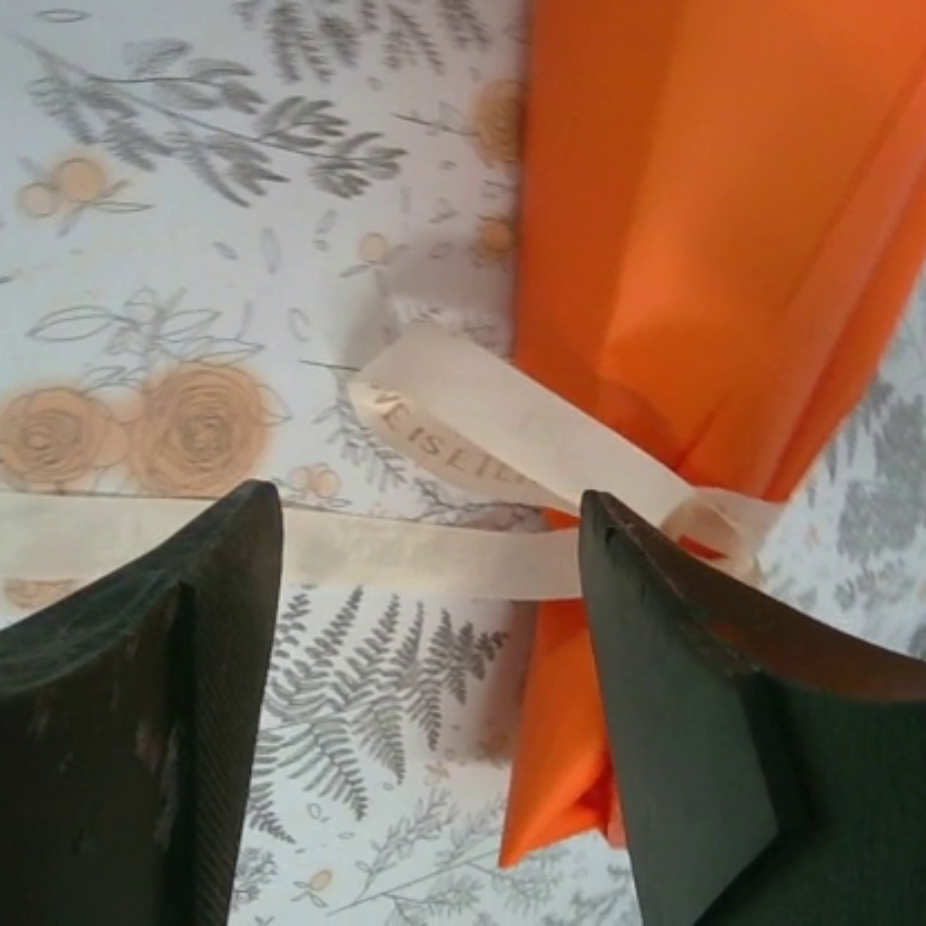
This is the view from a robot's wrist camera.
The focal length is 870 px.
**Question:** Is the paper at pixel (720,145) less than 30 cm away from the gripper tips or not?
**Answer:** yep

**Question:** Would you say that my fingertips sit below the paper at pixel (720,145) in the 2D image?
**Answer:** yep

